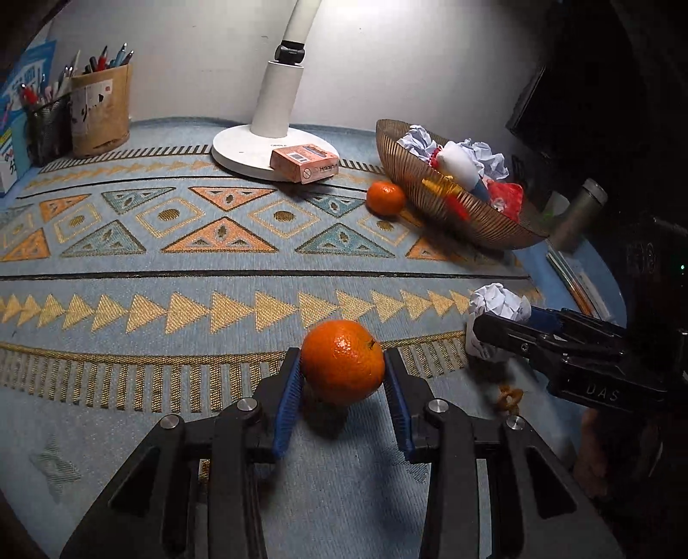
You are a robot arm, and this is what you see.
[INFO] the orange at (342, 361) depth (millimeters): 99
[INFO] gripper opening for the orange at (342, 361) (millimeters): 33
